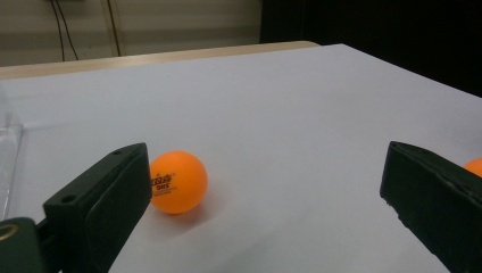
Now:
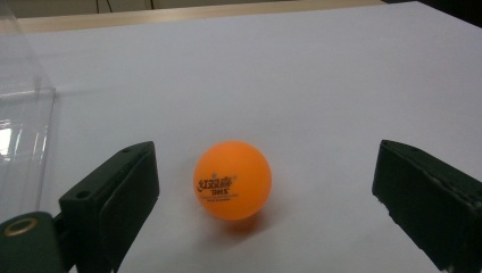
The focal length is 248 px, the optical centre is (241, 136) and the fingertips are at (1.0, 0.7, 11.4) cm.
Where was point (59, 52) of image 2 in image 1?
[28, 95]
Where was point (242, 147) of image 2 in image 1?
[182, 154]
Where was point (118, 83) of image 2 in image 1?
[83, 117]
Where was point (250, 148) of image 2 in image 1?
[190, 155]
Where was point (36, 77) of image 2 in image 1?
[7, 116]
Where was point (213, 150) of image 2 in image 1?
[159, 158]
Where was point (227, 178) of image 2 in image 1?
[168, 176]
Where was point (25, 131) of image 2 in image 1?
out of view
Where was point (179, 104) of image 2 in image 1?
[136, 131]
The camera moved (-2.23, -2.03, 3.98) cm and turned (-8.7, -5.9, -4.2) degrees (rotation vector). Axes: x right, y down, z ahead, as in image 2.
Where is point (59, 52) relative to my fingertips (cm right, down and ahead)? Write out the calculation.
In image 1: (28, 95)
Lens distortion: small
Corrected for the turn = (28, 95) rotated by (8.7, 5.9, 4.2) degrees = (66, 46)
Disparity in x = 66 − 59 = 7 px, too small to triangulate
Depth ≈ 23.3 cm
Right of the camera ≈ -17.3 cm
Down from the camera ≈ -8.0 cm
Offset = (right, down, depth) − fingertips = (-17.3, -8.0, 23.3) − (1.0, 0.7, 11.4) = (-18.3, -8.7, 11.9) cm
Between the fingers? no
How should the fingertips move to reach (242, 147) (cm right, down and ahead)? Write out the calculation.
In image 1: (182, 154)
Lens distortion: small
Corrected for the turn = (182, 154) rotated by (8.7, 5.9, 4.2) degrees = (209, 113)
Disparity in y = 113 − 147 = -34 px
Pixels from centre = 113 − 136 = -23 px
Depth = (focal length × move down − pixels from centre × move ahead) ÷ disparity = (248 × (-2.03) − (-23) × 3.98) ÷ (-34) = (-503.44 − (-91.54)) ÷ (-34) = -411.9 ÷ (-34) = 12.1 cm
Right of the camera = (x − centre x) × depth ÷ focal length = (242 − 241) × 12.1 ÷ 248 = 0.0 cm
Down from the camera = (y − centre y) × depth ÷ focal length = (147 − 136) × 12.1 ÷ 248 = 0.5 cm
Offset = (right, down, depth) − fingertips = (0.0, 0.5, 12.1) − (1.0, 0.7, 11.4) = (-1.0, -0.2, 0.7) cm
Between the fingers? maybe
